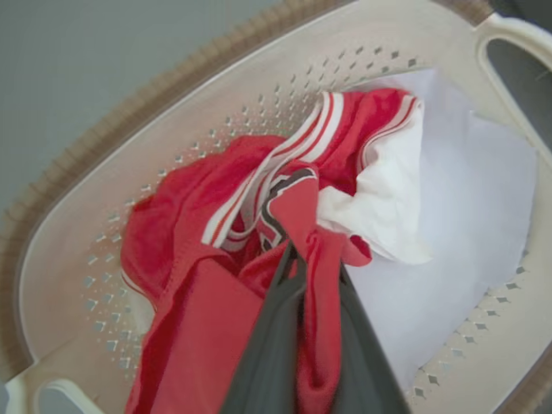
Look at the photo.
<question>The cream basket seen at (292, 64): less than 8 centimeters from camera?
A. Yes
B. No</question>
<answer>B. No</answer>
